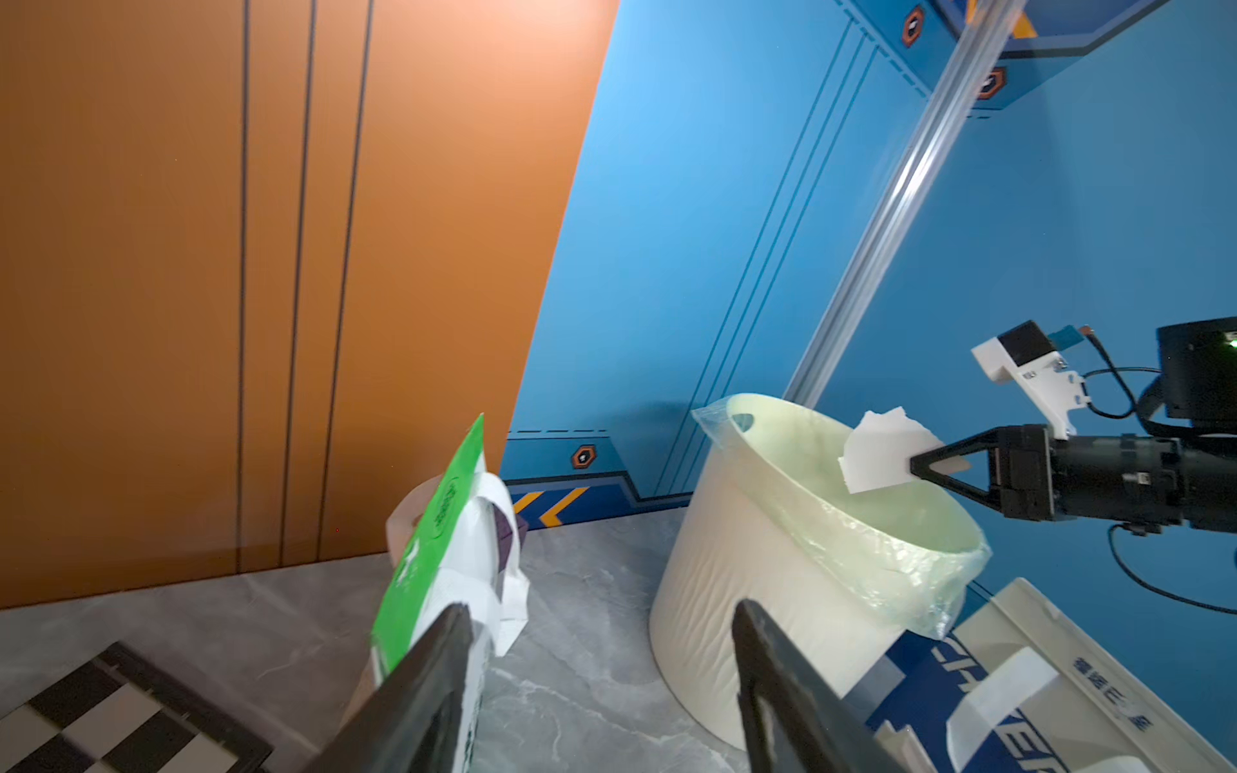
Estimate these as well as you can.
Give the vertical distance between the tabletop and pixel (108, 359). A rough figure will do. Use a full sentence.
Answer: Pixel (108, 359) is 22 cm above the tabletop.
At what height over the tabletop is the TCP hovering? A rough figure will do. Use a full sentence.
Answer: To bring its tips level with the tabletop, the hand must descend 38 cm.
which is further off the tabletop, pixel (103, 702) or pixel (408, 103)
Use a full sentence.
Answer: The one that's higher is pixel (408, 103).
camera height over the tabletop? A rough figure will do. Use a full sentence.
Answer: The camera is 46 cm above the tabletop.
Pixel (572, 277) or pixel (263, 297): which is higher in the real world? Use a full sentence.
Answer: The one that's higher is pixel (572, 277).
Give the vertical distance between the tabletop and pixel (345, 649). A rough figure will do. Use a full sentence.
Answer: Pixel (345, 649) is 0 cm above the tabletop.
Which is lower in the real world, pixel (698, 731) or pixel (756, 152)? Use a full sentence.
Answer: Of pixel (698, 731) and pixel (756, 152), pixel (698, 731) is lower.
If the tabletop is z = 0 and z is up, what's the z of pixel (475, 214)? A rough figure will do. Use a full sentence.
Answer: Pixel (475, 214) is 40 cm above the tabletop.
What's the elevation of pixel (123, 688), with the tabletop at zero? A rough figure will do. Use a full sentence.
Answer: Relative to the tabletop, the height of pixel (123, 688) is 4 cm.
